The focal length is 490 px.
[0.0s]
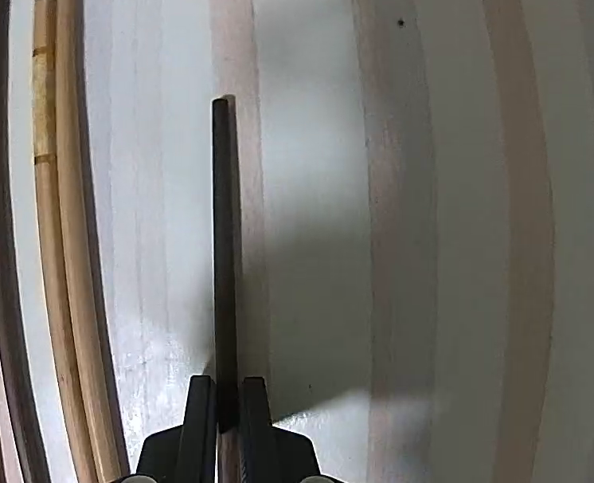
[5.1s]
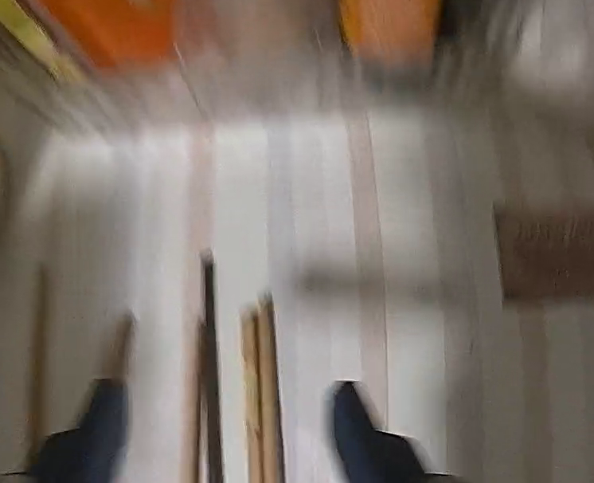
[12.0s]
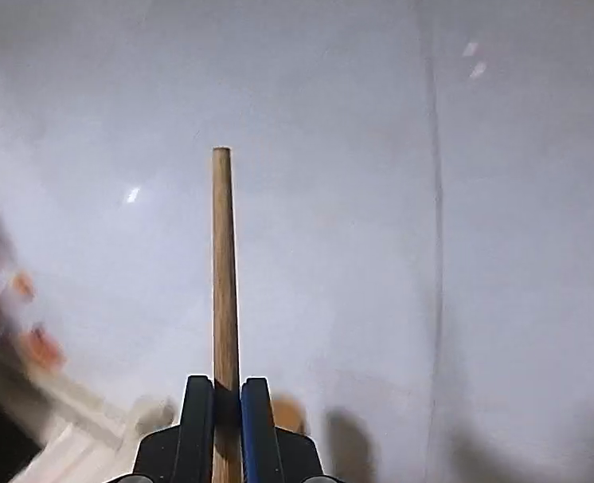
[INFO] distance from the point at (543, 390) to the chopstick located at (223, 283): 0.137 m
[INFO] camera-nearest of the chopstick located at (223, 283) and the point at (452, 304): The chopstick located at (223, 283)
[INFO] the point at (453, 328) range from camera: 0.184 m
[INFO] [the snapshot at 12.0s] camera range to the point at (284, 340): 0.243 m
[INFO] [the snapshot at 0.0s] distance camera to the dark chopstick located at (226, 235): 0.129 m
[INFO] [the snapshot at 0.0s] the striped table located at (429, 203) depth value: 0.130 m
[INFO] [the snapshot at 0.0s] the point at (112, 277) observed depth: 0.129 m
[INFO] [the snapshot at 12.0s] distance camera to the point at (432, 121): 0.147 m
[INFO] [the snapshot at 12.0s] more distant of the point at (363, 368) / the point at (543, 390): The point at (363, 368)
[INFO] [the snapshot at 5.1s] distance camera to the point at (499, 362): 0.215 m
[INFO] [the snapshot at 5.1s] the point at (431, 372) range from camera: 0.216 m
